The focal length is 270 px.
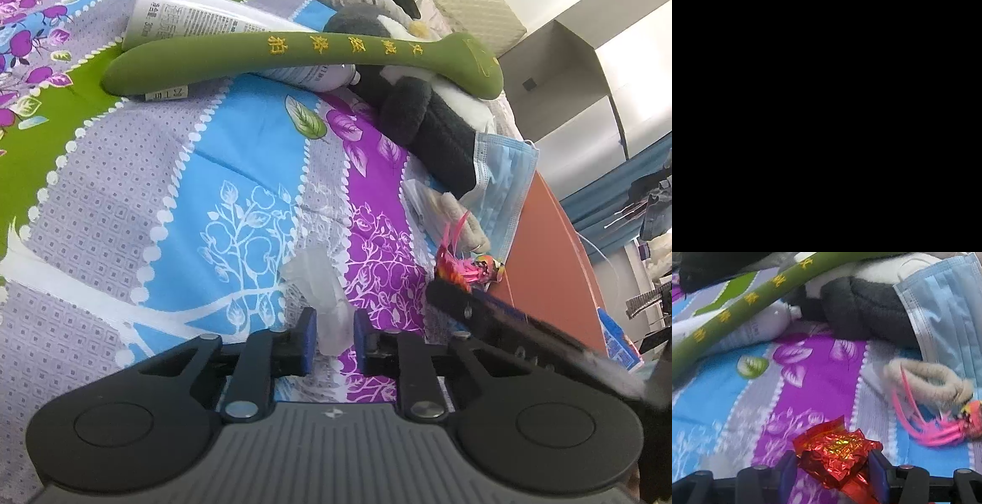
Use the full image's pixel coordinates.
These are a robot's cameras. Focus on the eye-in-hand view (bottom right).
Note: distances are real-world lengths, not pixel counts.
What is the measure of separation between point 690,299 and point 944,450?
506 mm

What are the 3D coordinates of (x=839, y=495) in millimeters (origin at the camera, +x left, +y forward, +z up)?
(-9, 180, -86)

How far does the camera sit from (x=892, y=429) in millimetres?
232

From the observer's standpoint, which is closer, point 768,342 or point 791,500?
point 791,500

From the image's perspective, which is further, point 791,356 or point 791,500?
point 791,356

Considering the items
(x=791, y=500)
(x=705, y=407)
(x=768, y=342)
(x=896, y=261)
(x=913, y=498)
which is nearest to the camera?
(x=913, y=498)

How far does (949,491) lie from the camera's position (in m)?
0.082

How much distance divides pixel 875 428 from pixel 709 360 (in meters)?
0.227

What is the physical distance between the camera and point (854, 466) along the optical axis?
135 mm

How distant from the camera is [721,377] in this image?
29.6 cm

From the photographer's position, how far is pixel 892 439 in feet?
0.727

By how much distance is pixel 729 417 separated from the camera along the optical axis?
0.249 m

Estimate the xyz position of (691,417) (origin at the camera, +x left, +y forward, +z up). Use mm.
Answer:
(142, 249, -40)

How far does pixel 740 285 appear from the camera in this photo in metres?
0.498

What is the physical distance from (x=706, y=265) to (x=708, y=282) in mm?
41

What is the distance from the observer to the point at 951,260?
221 mm

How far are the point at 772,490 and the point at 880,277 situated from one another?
0.862 ft
